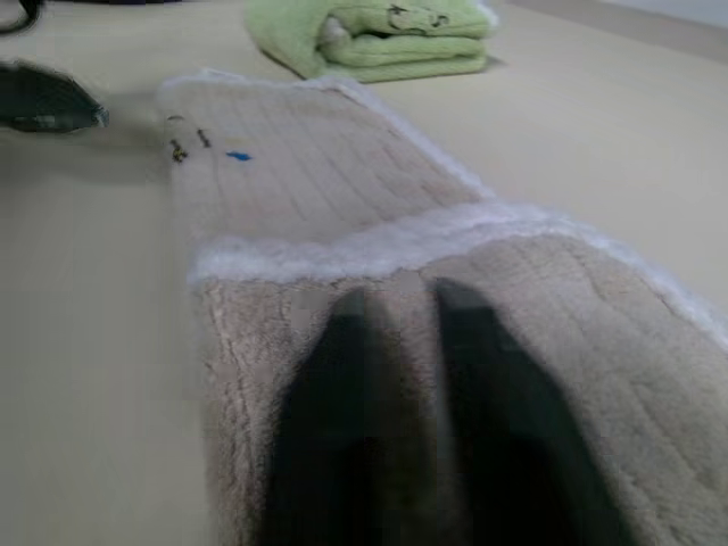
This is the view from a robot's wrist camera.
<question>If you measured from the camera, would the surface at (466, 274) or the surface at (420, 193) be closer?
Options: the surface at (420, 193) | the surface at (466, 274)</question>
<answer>the surface at (466, 274)</answer>
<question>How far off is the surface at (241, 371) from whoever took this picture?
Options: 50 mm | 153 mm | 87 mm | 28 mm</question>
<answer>87 mm</answer>
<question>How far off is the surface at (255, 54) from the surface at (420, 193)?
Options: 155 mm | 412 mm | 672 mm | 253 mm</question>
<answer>253 mm</answer>
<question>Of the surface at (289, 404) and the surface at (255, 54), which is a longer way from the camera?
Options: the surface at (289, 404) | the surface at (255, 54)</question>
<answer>the surface at (255, 54)</answer>
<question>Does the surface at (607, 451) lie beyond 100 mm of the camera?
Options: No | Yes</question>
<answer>No</answer>
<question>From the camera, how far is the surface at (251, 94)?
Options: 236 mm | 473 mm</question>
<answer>236 mm</answer>
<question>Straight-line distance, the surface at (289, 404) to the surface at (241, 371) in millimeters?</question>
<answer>18 mm</answer>
